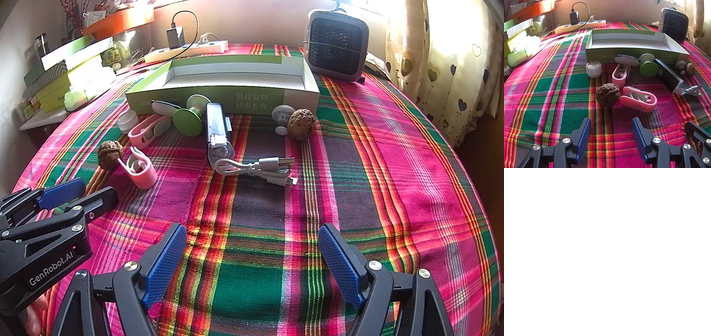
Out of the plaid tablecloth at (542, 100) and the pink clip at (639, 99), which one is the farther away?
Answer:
The plaid tablecloth is farther.
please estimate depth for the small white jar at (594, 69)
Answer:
17.3 centimeters from the camera.
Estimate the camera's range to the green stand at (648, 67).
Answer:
Looks like 16.7 centimeters.
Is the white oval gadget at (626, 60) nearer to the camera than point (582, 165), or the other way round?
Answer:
The nearer one is point (582, 165).
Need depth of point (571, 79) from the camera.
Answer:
18.5 centimeters from the camera.
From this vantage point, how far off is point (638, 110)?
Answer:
It's roughly 13.4 centimeters from the lens.
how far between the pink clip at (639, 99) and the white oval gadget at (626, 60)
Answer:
approx 7.4 centimeters
